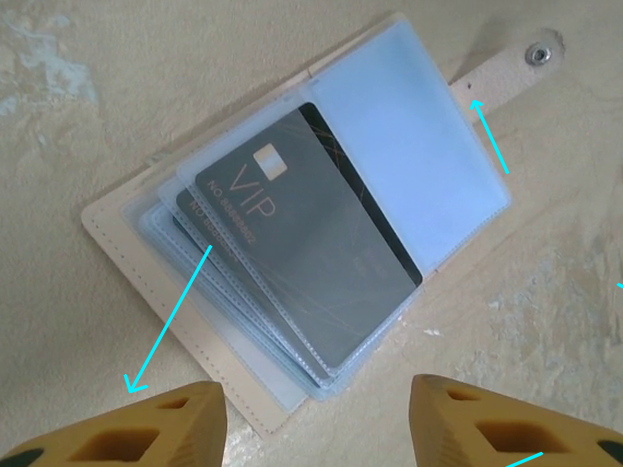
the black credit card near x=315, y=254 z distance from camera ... 0.162 m.
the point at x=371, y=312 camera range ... 0.172 m.
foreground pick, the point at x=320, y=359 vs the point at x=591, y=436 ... The point at x=591, y=436.
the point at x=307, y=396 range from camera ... 0.166 m.
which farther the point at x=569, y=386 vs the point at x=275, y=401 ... The point at x=569, y=386.
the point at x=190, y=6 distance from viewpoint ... 0.158 m.
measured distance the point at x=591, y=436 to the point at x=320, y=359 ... 0.107 m.
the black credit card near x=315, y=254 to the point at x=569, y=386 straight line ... 0.174 m.
